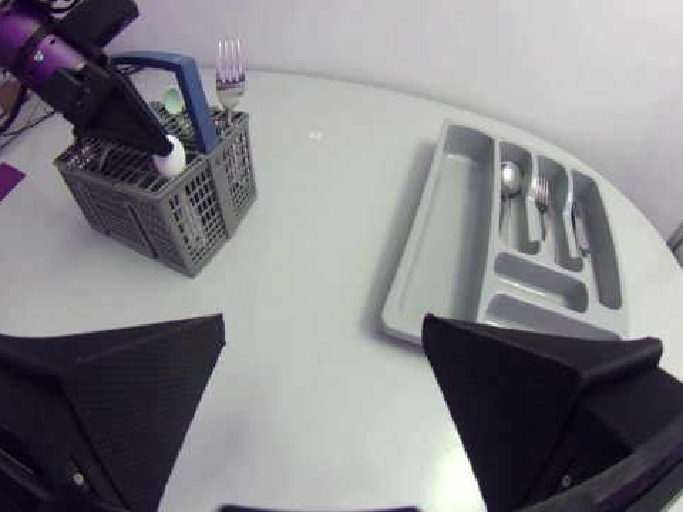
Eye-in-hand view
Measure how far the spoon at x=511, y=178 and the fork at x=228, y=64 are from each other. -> approx 40.8 cm
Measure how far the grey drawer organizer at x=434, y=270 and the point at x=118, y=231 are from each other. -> approx 36.8 cm
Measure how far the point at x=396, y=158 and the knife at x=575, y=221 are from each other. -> approx 30.3 cm
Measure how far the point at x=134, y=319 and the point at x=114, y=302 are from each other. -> approx 3.9 cm
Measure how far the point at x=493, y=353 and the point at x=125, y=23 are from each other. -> approx 30.1 cm
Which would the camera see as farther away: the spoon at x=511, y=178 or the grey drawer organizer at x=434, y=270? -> The spoon is further away.
